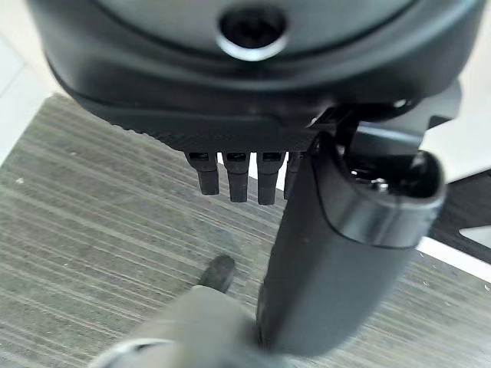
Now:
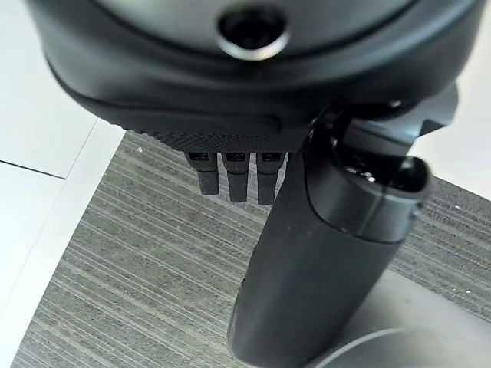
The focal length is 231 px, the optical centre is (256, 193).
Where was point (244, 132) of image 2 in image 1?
on the gripper
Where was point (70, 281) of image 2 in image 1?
out of view
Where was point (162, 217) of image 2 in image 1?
[44, 256]
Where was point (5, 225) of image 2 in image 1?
out of view
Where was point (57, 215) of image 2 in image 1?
out of view
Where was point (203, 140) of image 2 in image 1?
on the gripper
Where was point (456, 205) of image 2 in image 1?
hidden
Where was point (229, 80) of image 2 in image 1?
on the gripper
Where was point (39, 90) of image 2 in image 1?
out of view
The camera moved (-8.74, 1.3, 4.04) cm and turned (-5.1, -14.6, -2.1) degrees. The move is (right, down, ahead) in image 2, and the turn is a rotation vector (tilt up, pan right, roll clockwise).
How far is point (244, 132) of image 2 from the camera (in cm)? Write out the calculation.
Match in image 1: it moves with the camera, so can't triangulate
Depth by eye ~ 6.8 cm
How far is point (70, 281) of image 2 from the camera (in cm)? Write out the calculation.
Match in image 1: out of view, so can't triangulate
Depth by eye ~ 55.0 cm
